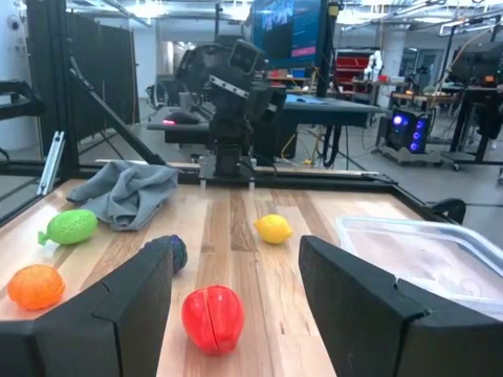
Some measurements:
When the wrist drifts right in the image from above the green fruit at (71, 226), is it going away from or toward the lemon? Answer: toward
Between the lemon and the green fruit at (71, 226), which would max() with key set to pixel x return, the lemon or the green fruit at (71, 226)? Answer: the lemon
